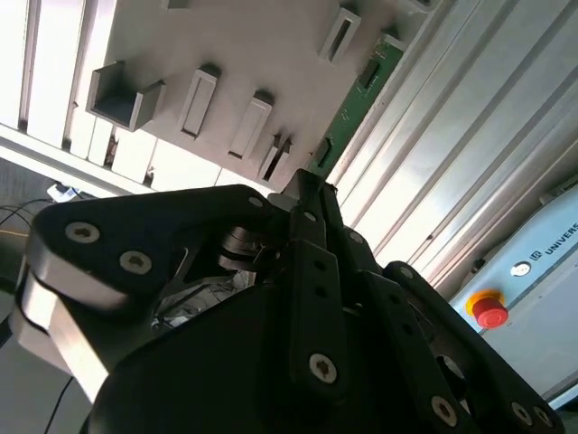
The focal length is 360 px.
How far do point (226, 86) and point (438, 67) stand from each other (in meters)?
0.17

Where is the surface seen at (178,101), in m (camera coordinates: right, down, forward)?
(-0.091, -0.094, 0.297)

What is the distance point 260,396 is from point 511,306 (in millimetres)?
379

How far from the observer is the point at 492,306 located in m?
0.33

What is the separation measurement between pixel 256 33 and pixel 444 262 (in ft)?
0.95

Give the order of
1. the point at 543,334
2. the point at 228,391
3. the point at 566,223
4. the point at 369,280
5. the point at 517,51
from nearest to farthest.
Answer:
the point at 228,391 → the point at 369,280 → the point at 517,51 → the point at 566,223 → the point at 543,334

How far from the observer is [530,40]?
26.7 centimetres

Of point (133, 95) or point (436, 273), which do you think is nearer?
point (133, 95)

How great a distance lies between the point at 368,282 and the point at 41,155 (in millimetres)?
362

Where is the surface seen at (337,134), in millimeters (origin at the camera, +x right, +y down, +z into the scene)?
(24, -38, 171)

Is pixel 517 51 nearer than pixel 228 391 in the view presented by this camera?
No

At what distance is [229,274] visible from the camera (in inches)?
4.45

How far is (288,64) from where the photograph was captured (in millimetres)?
278

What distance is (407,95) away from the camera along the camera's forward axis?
0.29m

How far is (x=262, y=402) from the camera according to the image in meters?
0.06

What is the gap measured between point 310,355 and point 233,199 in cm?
6.0

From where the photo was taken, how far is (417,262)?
0.38 m

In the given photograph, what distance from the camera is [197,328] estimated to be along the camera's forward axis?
70 millimetres

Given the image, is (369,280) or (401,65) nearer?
(369,280)

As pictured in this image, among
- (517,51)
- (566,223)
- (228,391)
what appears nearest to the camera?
(228,391)

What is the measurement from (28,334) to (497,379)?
0.378 feet

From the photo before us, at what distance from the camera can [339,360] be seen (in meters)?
0.07

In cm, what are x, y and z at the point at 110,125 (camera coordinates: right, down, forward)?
(-15.9, -8.0, 31.9)
